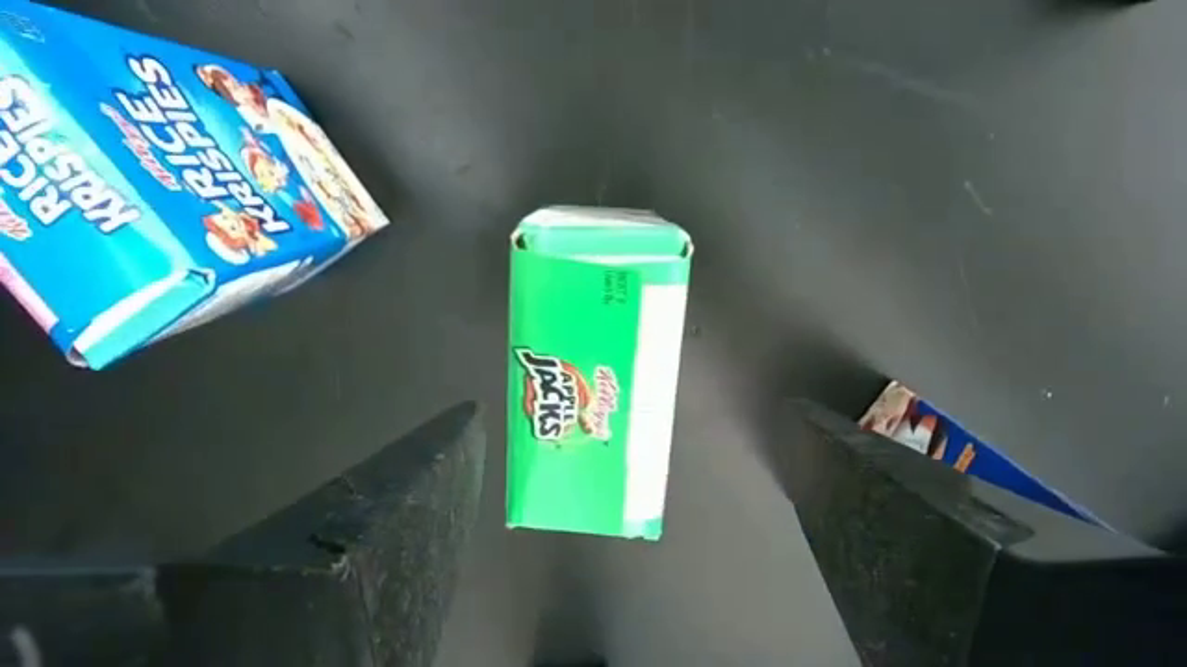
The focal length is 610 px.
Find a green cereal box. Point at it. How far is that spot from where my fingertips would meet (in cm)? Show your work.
Where the fingertips would meet: pixel (649, 432), depth ≈ 10.9 cm
Green cereal box: pixel (599, 258), depth ≈ 12.2 cm
Forward = object depth − fingertip depth = 12.2 − 10.9 = 1.3 cm
Right of the fingertips ≈ -0.9 cm
Down from the fingertips ≈ -3.3 cm
Total distance = √(forward² + right² + down²) = √(1.3² + (-0.9)² + (-3.3)²) = 3.7 cm
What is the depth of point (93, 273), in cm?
12.5
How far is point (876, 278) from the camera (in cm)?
24.3
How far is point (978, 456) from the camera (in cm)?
19.5
